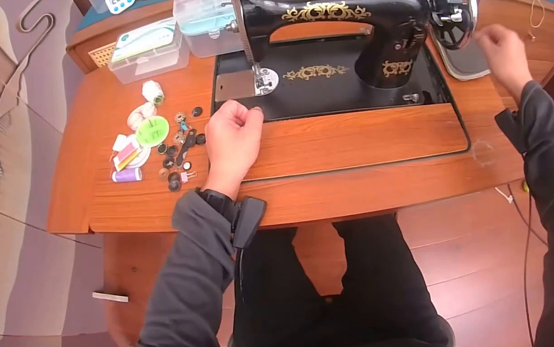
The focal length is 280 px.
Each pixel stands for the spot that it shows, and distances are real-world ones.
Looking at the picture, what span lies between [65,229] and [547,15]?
1.492 meters

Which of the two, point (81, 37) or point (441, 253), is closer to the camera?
point (81, 37)

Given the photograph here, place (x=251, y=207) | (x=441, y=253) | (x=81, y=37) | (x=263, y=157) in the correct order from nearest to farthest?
(x=251, y=207)
(x=263, y=157)
(x=81, y=37)
(x=441, y=253)

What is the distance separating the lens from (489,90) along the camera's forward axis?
1.335 ft

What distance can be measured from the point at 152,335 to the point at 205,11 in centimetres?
49.2

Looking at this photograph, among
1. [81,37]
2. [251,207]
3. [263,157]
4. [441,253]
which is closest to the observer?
[251,207]

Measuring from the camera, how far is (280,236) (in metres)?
0.595

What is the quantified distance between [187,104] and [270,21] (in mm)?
218

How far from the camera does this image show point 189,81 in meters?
0.495

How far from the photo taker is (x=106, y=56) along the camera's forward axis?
22.20 inches

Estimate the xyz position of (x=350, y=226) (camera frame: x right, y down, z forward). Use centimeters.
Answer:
(17.0, 12.4, 62.8)

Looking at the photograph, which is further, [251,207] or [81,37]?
[81,37]

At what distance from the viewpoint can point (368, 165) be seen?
1.284 ft

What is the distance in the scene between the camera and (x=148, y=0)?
491 millimetres

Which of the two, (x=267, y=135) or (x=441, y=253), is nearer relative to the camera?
(x=267, y=135)

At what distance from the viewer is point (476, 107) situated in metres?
0.397

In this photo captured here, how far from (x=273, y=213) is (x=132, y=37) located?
1.508ft

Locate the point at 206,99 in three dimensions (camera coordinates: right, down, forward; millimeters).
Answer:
(-128, -129, 475)

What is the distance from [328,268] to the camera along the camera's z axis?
3.379 feet

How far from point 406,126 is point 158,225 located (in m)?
0.419

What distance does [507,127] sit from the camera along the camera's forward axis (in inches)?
11.51

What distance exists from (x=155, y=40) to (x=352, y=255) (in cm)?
60.5

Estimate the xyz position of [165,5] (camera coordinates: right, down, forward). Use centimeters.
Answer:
(-25.2, -35.7, 49.4)
